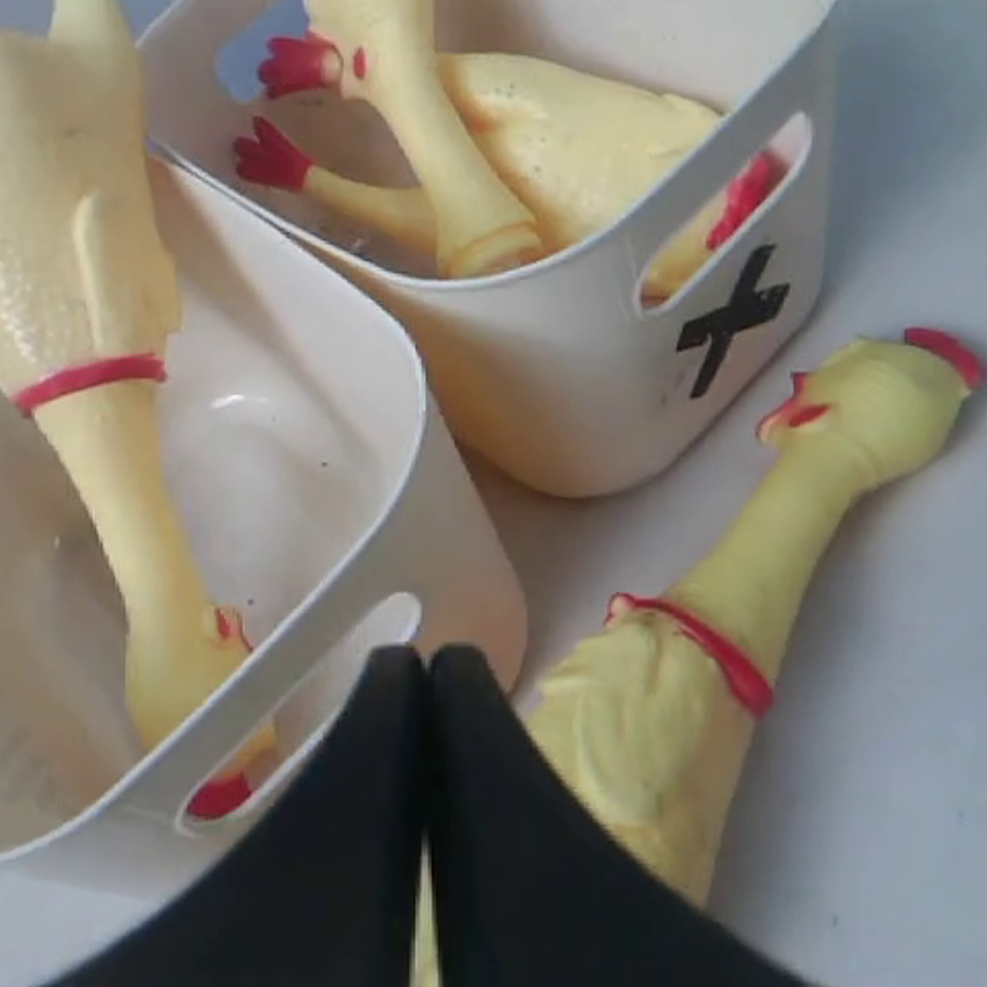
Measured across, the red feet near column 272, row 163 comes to 2.4 cm.
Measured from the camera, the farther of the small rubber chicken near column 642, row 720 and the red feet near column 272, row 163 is the red feet.
